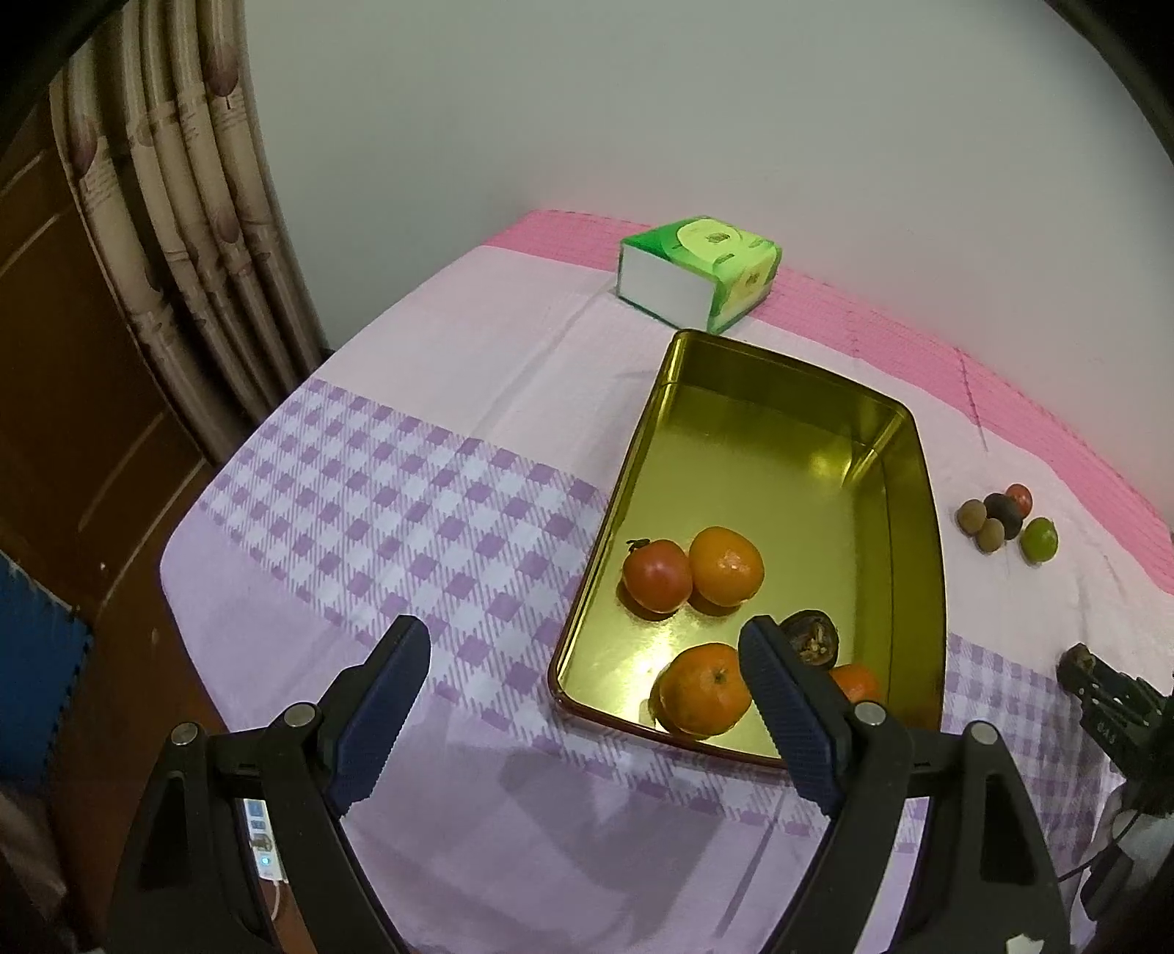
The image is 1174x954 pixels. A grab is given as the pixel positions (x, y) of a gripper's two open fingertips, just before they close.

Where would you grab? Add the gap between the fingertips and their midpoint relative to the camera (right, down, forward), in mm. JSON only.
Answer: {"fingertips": [[680, 528], [694, 633]], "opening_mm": 59, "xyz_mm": [52, 41, 223]}

